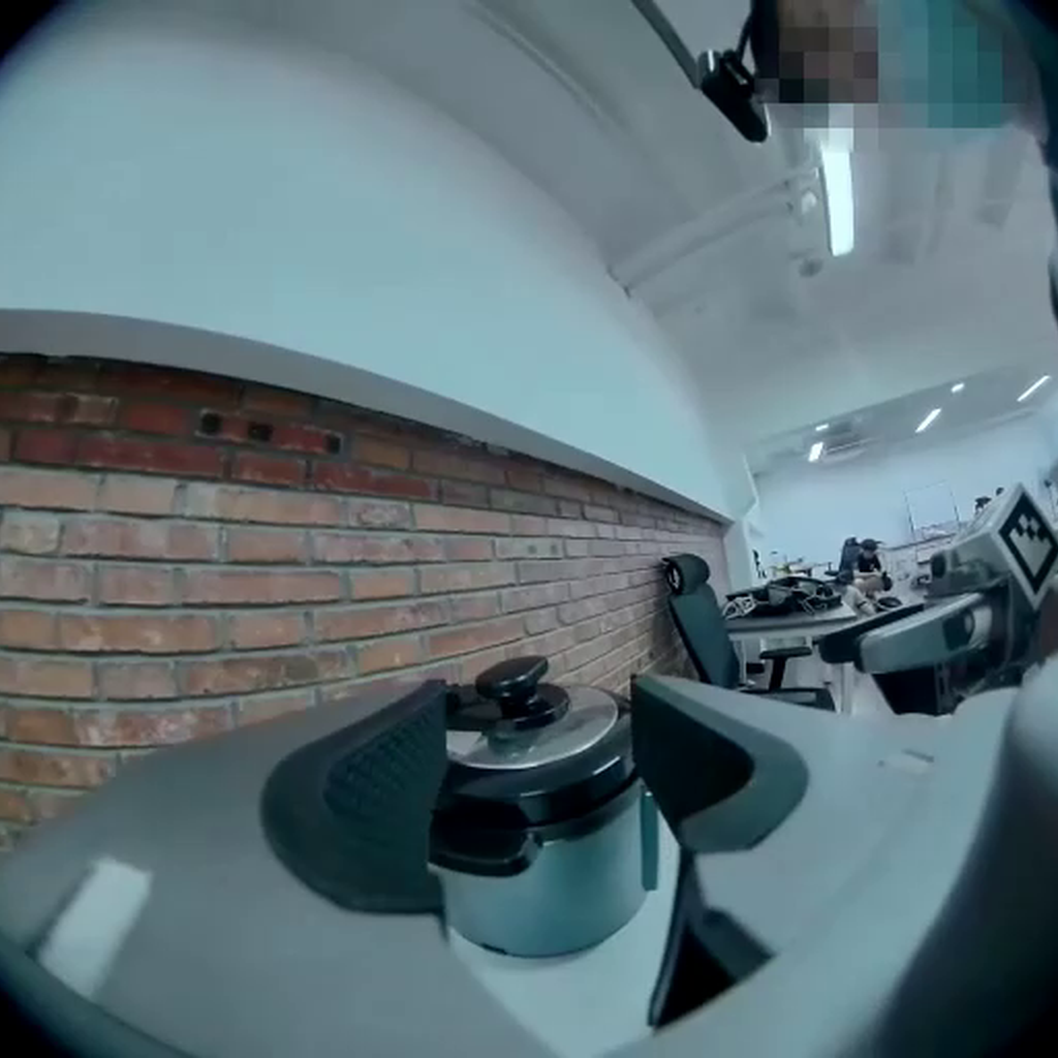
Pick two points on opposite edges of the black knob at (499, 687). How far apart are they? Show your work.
Physical size: about 5.6 cm
Opposite edges: (478, 690), (538, 683)
Size in the image = sqrt((538 - 478)^2 + (690 - 683)^2) = 60 px
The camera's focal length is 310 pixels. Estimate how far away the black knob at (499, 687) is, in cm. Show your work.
Depth = focal length * physical size / size in the image = 310 * 5.6 / 60 = 28.9 cm
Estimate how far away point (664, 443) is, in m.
1.301
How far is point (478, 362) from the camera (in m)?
0.543
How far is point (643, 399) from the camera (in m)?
1.240
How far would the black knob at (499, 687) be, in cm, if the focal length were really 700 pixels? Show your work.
Depth = focal length * physical size / size in the image = 700 * 5.6 / 60 = 65.3 cm
